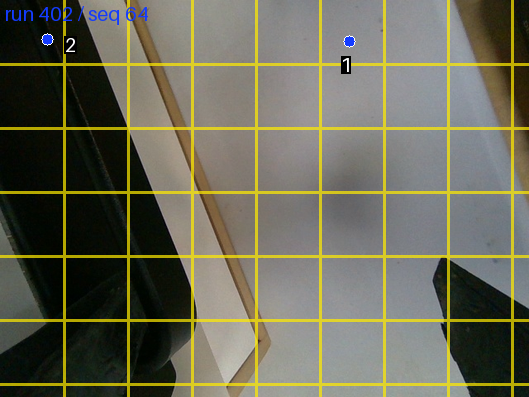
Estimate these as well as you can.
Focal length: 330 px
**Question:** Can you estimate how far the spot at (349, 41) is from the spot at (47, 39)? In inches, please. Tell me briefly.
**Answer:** Around 6.4in, point to point.

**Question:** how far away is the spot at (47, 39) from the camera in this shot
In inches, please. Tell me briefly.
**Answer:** 3.1in from the camera.

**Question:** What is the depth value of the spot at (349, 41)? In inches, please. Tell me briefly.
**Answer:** 7.5in.

